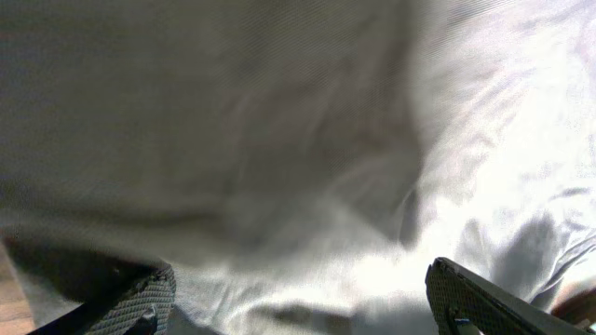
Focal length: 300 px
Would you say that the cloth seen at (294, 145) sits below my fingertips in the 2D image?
No

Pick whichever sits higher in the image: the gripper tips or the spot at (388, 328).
The gripper tips

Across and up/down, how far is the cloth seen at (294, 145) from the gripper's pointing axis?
Left by 0.001m; up by 0.036m

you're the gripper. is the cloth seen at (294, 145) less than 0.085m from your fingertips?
Yes

